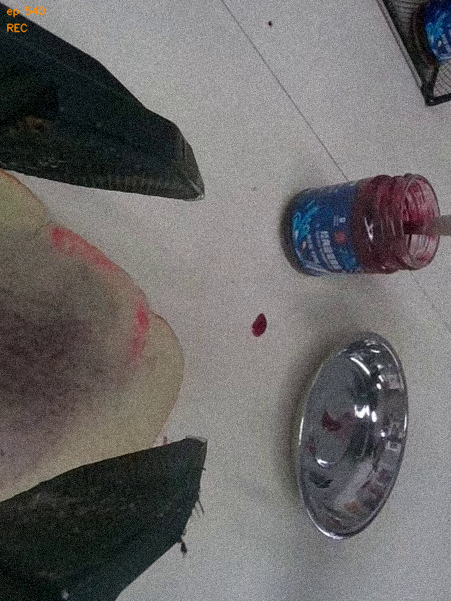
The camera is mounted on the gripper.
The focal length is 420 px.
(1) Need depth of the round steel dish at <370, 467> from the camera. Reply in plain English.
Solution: The depth is 0.331 metres.
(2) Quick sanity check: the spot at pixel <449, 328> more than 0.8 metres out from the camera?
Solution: no
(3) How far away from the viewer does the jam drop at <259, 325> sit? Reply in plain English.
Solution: I'd estimate 0.265 metres.
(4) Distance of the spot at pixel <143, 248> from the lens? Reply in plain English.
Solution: Depth: 0.207 metres.
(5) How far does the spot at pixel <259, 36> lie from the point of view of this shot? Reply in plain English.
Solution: Its depth is about 0.261 metres.
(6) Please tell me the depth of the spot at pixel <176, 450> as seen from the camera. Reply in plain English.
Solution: It's about 0.103 metres away.
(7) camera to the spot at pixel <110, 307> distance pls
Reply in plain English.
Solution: Its depth is about 0.180 metres.
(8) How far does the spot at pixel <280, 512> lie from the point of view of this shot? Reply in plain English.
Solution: Maybe 0.284 metres.
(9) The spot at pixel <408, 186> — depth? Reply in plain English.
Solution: Its depth is about 0.217 metres.
